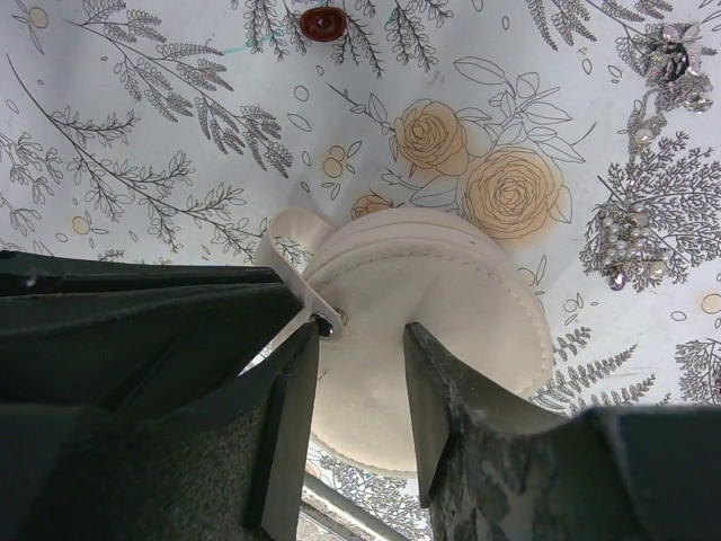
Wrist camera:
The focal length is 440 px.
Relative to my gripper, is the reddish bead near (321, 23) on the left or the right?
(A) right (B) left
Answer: (B) left
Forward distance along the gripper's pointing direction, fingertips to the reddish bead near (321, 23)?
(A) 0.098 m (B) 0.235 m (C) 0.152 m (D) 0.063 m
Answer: (A) 0.098 m
